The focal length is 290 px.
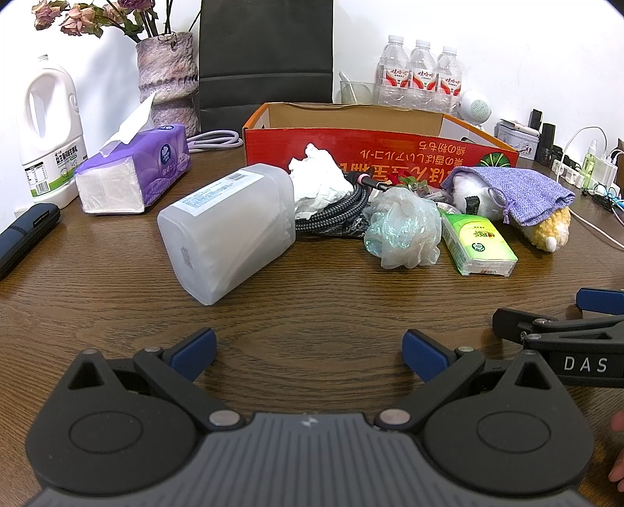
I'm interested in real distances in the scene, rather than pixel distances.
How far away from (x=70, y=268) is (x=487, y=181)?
0.396 meters

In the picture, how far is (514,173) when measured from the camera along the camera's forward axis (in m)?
0.233

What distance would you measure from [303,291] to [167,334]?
9.1cm

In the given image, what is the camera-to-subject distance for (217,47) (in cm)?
40.7

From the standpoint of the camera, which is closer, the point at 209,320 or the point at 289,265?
the point at 209,320

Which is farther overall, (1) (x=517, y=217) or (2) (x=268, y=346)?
(1) (x=517, y=217)

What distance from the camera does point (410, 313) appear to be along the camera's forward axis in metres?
0.173

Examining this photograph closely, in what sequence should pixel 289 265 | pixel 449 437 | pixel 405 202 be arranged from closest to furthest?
pixel 449 437, pixel 405 202, pixel 289 265

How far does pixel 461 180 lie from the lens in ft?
0.841

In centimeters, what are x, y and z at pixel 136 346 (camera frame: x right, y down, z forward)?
(-10.4, 5.1, 14.8)

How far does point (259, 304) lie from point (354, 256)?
0.081 meters

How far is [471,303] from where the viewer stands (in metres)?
0.178

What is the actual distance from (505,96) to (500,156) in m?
0.474

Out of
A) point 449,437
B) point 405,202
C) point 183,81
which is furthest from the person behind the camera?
point 183,81

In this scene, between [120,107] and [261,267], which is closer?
[261,267]

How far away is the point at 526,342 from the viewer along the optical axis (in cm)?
9.0

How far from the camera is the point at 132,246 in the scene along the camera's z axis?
22.8cm

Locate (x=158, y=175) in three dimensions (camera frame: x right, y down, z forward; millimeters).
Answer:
(-172, -97, 289)

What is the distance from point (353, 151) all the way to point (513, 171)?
0.173 meters

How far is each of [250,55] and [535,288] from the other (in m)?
0.547

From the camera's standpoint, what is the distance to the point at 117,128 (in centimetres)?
58.7

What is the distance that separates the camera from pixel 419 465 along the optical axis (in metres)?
0.043

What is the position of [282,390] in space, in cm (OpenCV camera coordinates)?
(-1.4, 6.3, 13.3)
